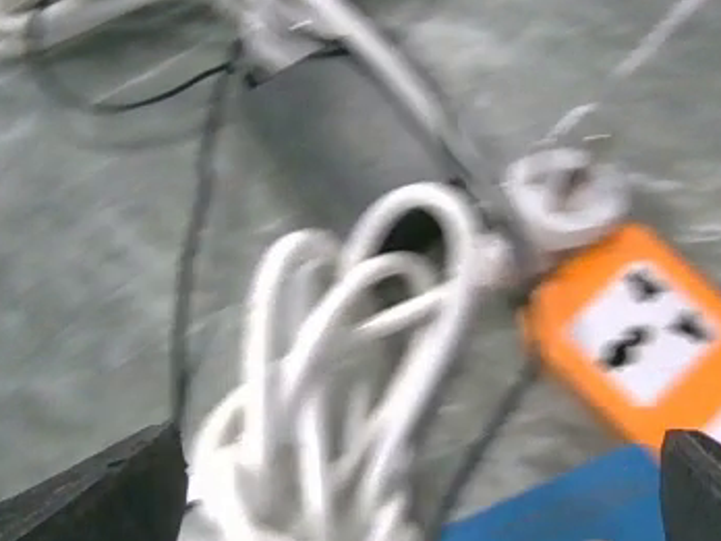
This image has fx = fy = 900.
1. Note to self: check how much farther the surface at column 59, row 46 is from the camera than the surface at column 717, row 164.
About 3.0 in
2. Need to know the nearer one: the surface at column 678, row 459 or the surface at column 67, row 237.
The surface at column 678, row 459
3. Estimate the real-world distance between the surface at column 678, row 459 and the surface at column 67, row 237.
About 10.7 in
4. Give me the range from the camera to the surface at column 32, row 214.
About 13.9 in
